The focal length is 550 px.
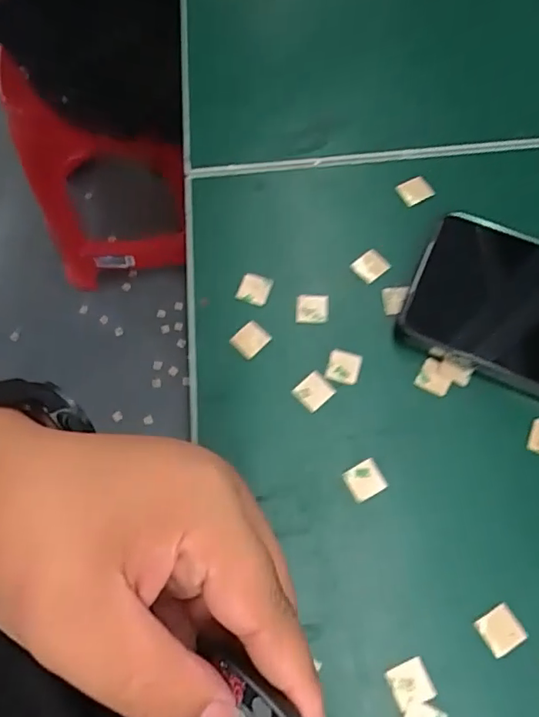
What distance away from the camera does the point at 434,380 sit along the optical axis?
0.912 feet

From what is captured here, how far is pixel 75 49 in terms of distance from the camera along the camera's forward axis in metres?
0.563

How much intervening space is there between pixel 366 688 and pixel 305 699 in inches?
3.08

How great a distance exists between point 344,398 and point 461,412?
5.7 centimetres

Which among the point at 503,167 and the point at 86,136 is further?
the point at 86,136

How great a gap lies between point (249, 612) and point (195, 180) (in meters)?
0.250

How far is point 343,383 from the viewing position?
0.280 m

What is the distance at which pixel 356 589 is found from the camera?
246 millimetres

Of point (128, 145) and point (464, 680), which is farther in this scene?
point (128, 145)

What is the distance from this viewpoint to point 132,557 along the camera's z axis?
16.4cm

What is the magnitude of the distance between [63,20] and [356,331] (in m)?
0.469

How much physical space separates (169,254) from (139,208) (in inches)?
10.88

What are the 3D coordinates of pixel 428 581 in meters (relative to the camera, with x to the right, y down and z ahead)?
(0.070, 0.098, 0.248)

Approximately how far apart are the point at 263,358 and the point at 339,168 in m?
0.129

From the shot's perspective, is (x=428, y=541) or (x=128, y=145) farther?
(x=128, y=145)

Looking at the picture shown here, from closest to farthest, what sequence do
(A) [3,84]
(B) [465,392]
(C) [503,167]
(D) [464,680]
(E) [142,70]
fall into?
(D) [464,680]
(B) [465,392]
(C) [503,167]
(E) [142,70]
(A) [3,84]

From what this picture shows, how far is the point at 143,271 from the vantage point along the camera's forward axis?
3.651ft

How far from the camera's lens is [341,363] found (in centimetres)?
28.3

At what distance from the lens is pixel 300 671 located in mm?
171

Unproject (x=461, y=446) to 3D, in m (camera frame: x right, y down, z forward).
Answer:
(0.092, 0.042, 0.268)

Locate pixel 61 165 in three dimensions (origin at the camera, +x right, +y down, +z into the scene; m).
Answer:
(-0.317, -0.295, 0.817)

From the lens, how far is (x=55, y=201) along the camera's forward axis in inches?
35.35

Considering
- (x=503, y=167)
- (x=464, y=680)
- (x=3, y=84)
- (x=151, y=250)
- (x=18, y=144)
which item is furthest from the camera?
(x=151, y=250)
